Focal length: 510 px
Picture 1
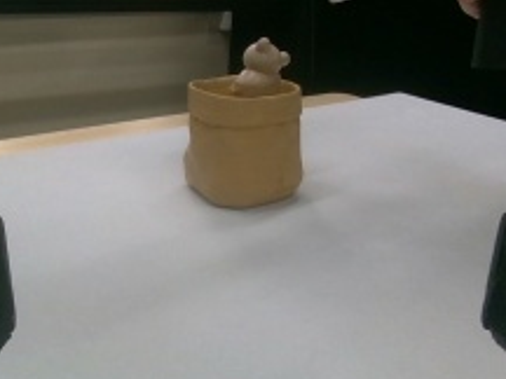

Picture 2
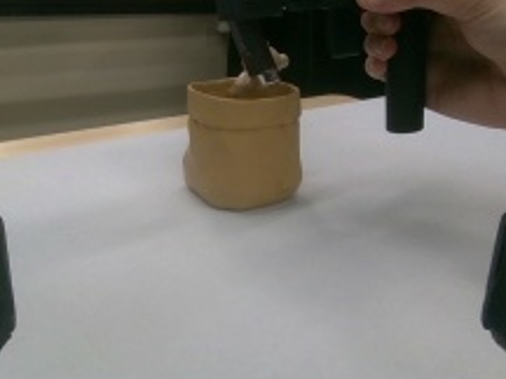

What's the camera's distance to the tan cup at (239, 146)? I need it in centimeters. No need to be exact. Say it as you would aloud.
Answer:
thirty-three centimetres
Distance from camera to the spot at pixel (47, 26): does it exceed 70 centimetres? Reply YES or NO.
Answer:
YES
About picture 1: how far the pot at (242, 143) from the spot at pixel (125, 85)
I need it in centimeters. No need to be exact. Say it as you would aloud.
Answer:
one hundred forty-three centimetres
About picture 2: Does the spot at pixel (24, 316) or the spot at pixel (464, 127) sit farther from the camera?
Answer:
the spot at pixel (464, 127)
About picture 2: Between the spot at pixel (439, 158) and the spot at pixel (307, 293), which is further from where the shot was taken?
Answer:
the spot at pixel (439, 158)
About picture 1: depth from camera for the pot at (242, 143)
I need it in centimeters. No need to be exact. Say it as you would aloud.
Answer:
thirty-three centimetres
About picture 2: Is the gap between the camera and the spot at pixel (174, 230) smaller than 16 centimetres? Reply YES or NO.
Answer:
NO
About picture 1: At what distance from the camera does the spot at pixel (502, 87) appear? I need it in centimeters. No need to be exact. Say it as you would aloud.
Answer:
one hundred thirteen centimetres
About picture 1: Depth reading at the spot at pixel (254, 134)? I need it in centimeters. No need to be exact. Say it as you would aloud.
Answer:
thirty-three centimetres
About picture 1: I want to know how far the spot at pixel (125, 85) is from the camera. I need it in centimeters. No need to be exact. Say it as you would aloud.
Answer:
one hundred sixty-six centimetres
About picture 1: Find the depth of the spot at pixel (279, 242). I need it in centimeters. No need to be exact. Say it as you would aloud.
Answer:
thirty-one centimetres
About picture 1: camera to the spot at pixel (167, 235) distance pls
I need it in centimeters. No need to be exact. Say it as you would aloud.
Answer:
thirty-one centimetres
